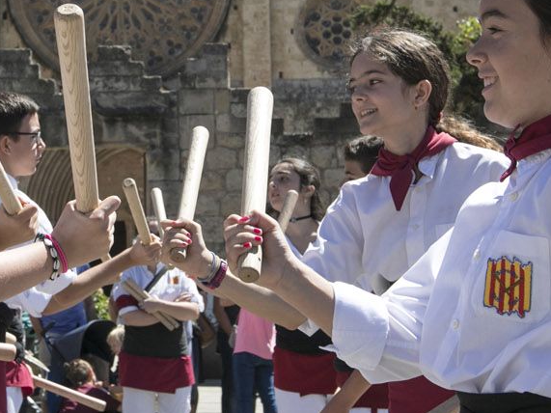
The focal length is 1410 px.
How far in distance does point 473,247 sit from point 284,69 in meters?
34.4

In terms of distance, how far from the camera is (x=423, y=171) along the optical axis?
4.50 meters

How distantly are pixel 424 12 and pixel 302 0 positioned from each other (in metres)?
3.20

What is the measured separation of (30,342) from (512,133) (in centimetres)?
793

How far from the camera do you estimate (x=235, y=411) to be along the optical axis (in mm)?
11183

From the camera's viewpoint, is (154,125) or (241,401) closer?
(241,401)

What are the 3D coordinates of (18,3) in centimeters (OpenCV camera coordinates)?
(-677, -536, 3668)

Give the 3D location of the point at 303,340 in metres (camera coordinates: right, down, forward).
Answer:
(0.13, 0.62, 6.72)

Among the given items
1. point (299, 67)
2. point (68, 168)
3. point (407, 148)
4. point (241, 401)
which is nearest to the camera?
point (407, 148)

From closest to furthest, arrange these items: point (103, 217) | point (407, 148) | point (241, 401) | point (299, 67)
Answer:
point (103, 217)
point (407, 148)
point (241, 401)
point (299, 67)

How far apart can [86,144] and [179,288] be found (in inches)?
227

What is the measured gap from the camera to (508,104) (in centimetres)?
266

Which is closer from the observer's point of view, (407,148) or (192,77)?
(407,148)

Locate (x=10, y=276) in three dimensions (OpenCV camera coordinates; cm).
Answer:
(-49, 13, 261)

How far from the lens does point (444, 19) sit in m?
37.1

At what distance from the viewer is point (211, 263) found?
331cm

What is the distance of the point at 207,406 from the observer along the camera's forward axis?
1541 cm

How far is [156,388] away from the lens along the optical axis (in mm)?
9106

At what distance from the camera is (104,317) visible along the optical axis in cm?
1404

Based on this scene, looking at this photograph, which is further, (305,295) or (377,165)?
(377,165)

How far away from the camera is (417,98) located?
458 centimetres

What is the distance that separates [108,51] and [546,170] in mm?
16211

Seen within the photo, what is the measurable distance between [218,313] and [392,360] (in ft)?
29.9
